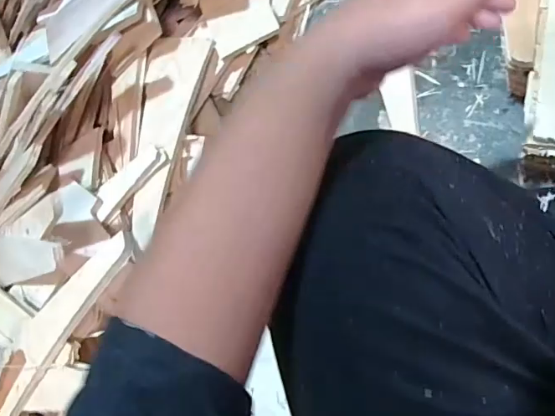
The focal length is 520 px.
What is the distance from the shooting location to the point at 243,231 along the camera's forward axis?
24.4 cm

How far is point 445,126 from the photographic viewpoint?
2.112 feet

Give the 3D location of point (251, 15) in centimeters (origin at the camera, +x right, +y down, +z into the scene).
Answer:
(-6.0, -29.1, 75.4)

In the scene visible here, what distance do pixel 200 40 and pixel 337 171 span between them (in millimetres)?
536

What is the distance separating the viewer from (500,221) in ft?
0.945

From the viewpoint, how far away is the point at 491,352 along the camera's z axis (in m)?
0.266

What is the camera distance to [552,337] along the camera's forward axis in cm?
29.0

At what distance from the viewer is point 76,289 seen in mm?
527

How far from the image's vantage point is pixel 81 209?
0.648 meters

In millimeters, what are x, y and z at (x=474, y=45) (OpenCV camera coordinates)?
(254, -238, 667)

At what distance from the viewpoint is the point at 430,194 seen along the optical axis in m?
0.283

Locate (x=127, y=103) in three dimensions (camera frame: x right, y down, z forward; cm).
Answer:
(-22.9, -15.7, 72.6)

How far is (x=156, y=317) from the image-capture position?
25.2 cm
